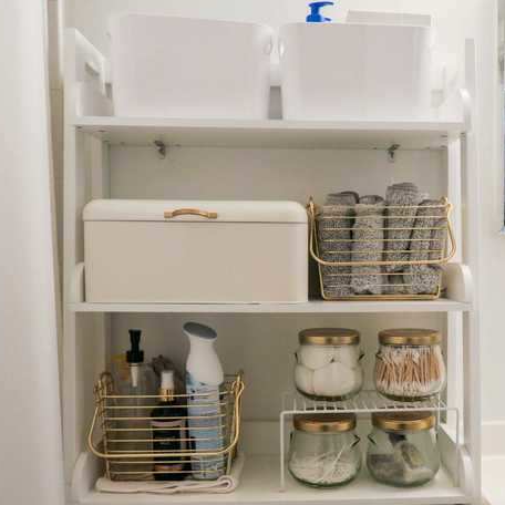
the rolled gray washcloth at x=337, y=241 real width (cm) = 5.4
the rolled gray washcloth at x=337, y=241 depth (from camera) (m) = 1.453
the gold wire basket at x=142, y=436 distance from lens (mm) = 1509
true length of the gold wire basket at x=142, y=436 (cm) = 24.6
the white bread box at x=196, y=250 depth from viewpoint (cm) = 139.0
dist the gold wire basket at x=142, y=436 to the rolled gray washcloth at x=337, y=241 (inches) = 18.1
